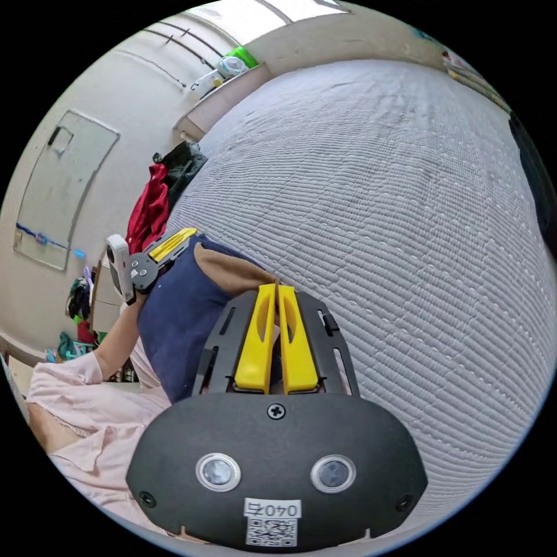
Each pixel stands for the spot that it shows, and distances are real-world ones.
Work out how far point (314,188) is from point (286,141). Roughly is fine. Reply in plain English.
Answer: Somewhere around 189 millimetres.
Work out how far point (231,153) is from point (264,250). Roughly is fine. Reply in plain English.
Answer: Somewhere around 426 millimetres.
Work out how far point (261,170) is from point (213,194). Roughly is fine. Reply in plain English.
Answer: Somewhere around 146 millimetres.
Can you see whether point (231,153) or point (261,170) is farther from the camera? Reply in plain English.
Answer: Looks like point (231,153).
